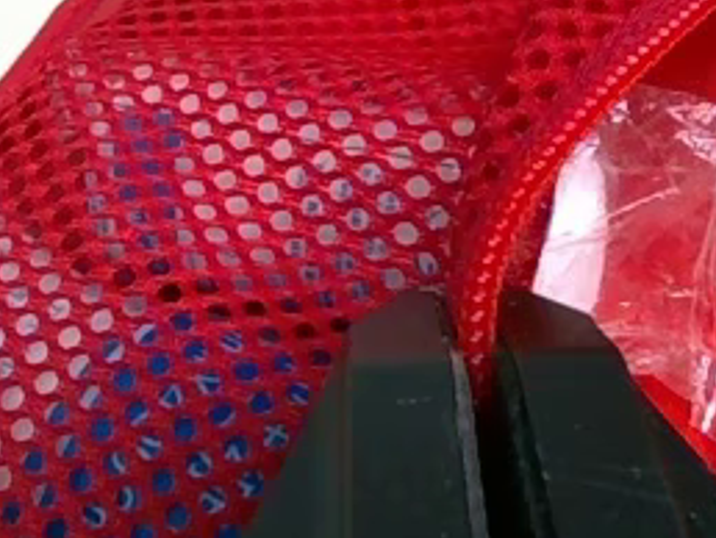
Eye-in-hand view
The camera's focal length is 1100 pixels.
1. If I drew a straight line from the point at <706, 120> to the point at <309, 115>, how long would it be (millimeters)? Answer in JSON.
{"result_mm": 45}
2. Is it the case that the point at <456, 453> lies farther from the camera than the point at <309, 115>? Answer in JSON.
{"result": false}
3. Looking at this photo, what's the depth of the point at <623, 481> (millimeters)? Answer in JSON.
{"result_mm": 66}
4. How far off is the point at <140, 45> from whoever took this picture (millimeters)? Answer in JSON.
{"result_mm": 135}
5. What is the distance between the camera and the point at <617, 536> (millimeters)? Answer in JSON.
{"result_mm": 62}
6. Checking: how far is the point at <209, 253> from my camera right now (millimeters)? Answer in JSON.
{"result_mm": 113}
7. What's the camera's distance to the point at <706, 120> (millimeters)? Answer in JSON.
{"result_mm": 123}
